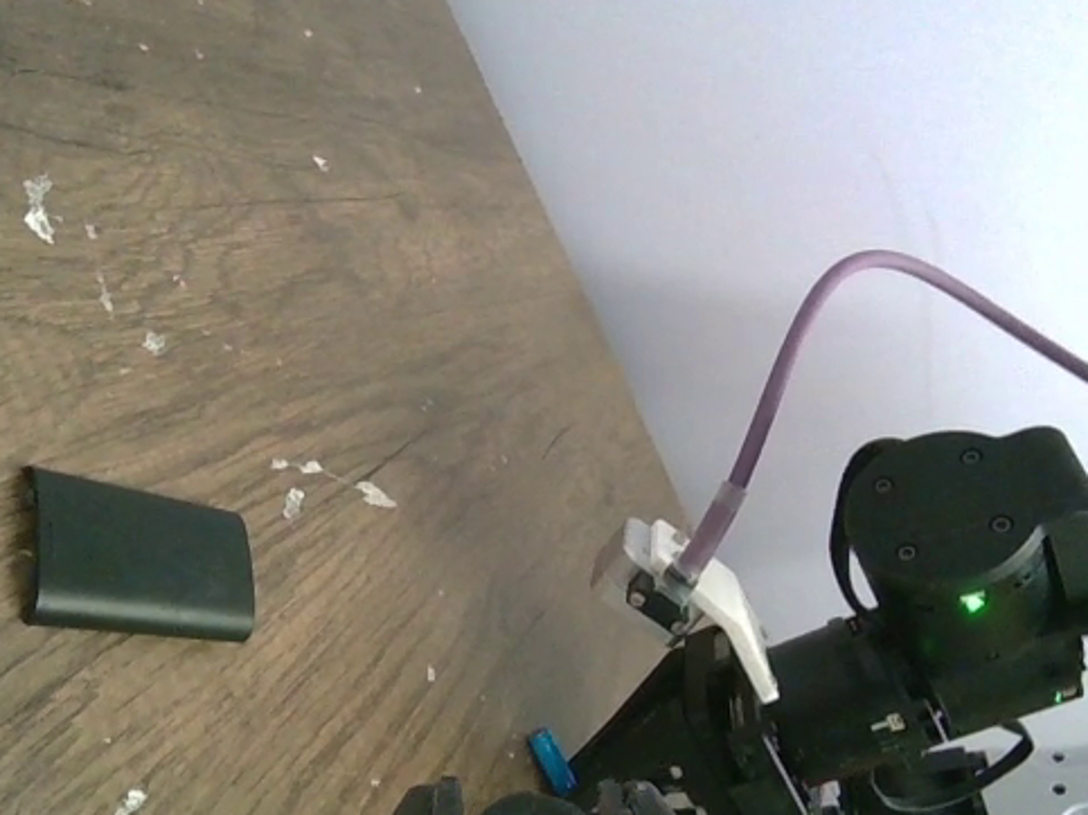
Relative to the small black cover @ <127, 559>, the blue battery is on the right in the image.
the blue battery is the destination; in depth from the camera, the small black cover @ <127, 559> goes farther
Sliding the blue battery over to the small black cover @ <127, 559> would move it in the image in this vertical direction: up.
